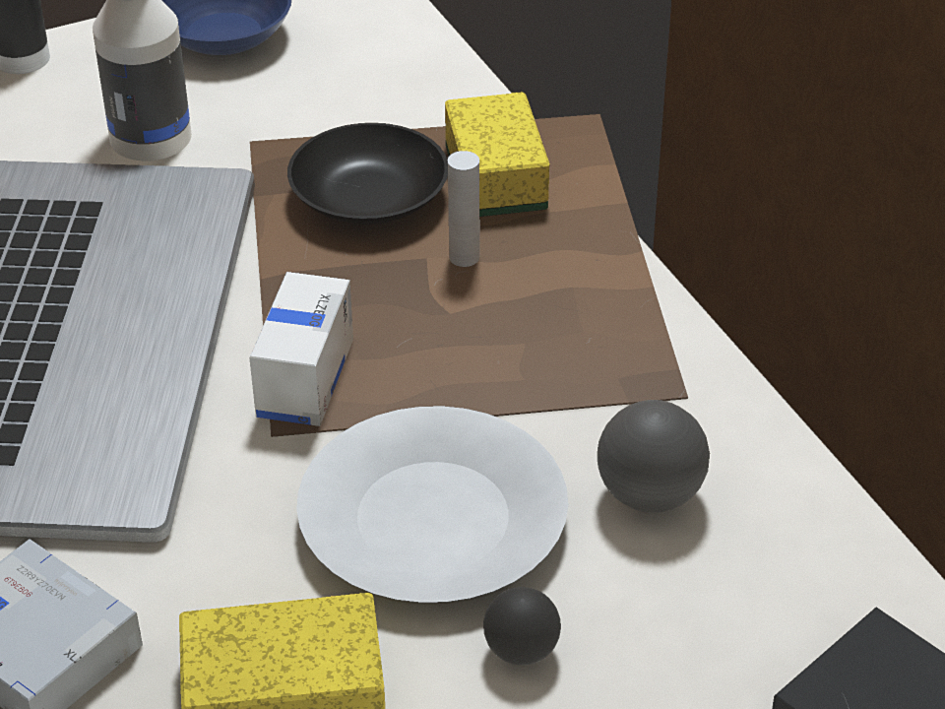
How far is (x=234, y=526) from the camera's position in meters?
1.14

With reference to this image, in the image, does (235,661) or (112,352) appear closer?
(235,661)

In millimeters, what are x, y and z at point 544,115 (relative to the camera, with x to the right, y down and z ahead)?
(98, -322, 2592)

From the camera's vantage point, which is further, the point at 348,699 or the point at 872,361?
the point at 872,361

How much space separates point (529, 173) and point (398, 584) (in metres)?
0.37

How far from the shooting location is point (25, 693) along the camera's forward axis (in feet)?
3.33

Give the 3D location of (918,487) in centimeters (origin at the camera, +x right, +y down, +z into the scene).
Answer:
(39.5, 11.8, 170.1)

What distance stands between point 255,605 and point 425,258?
355 millimetres

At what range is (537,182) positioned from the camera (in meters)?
1.35

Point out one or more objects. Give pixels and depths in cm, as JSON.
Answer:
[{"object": "cylinder", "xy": [464, 208], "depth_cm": 129.0}, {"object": "box", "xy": [301, 349], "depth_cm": 118.2}]

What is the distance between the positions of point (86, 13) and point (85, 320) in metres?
1.63

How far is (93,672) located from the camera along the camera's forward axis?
3.435 feet

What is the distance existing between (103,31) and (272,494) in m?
0.40

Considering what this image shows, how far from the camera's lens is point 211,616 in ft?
3.43

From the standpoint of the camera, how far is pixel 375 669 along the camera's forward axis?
3.344 ft

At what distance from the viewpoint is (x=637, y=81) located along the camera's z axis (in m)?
2.65

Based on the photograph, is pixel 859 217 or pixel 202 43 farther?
pixel 859 217

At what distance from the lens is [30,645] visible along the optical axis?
103.8 cm
